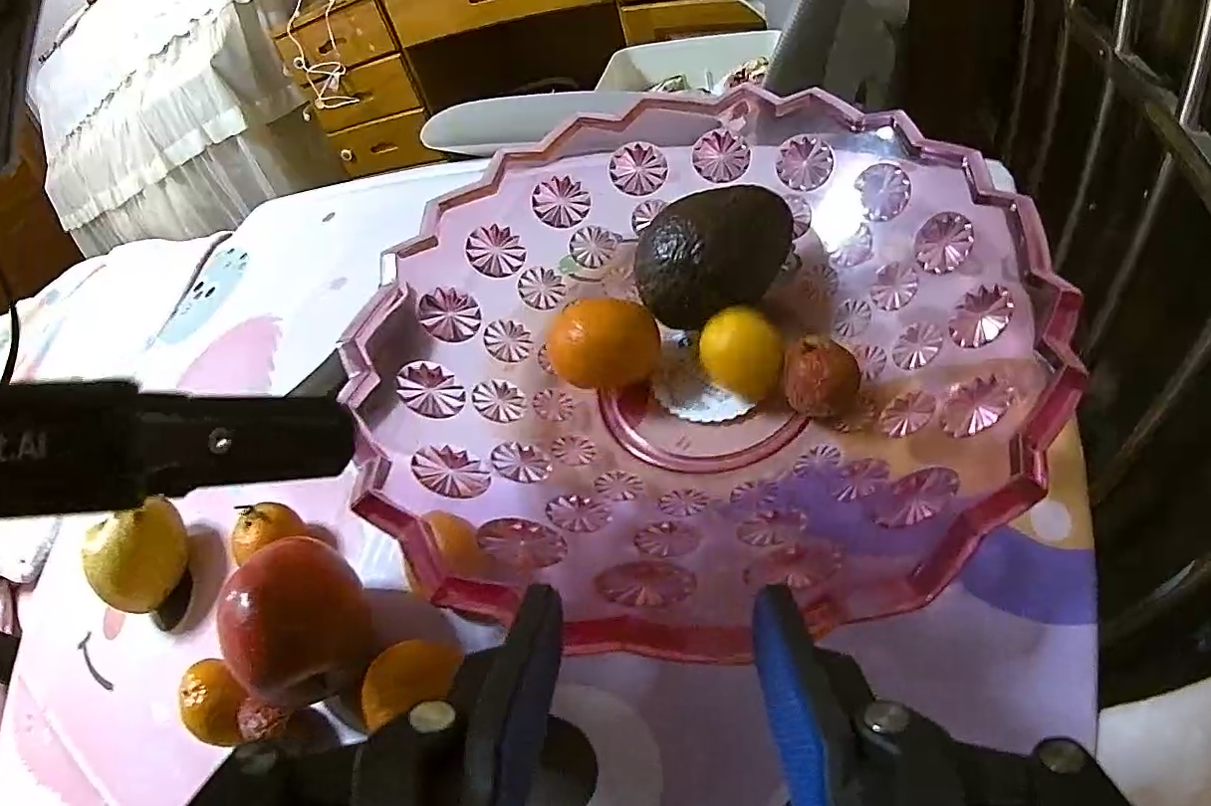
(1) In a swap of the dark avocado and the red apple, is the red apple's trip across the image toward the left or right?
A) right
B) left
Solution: A)
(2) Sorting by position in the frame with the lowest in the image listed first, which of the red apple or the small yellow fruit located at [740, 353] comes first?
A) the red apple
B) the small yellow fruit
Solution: A)
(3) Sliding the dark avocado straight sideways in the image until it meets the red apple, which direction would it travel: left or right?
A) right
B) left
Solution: B)
